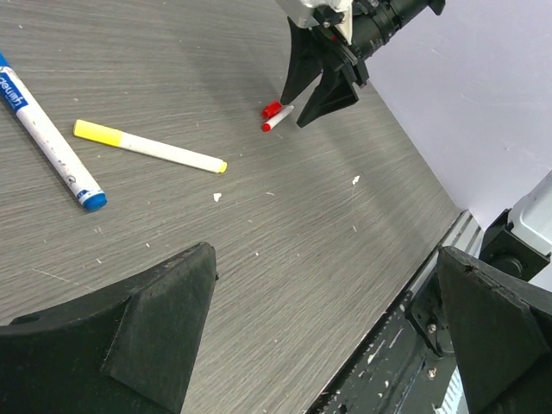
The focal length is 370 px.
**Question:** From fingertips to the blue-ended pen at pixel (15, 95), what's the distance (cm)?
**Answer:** 24.6 cm

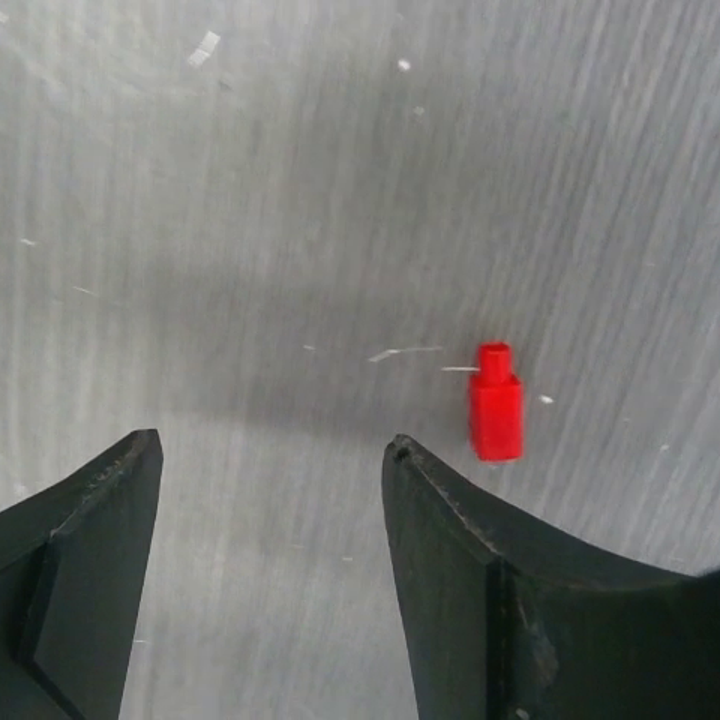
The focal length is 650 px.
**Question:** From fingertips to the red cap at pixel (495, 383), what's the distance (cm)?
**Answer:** 7.3 cm

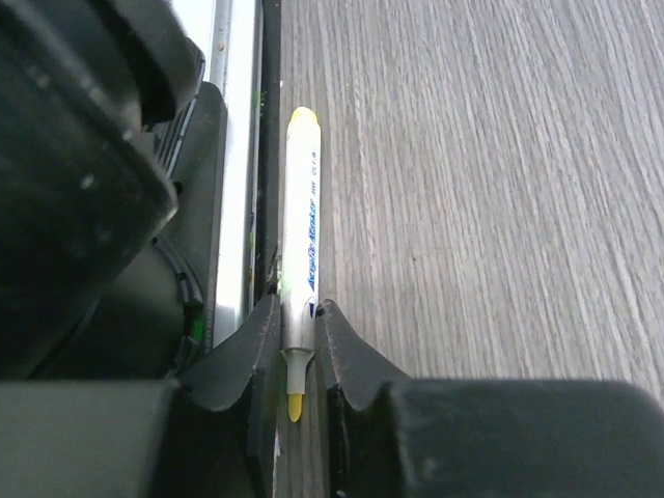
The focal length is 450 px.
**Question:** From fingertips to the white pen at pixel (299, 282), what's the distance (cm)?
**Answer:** 1.0 cm

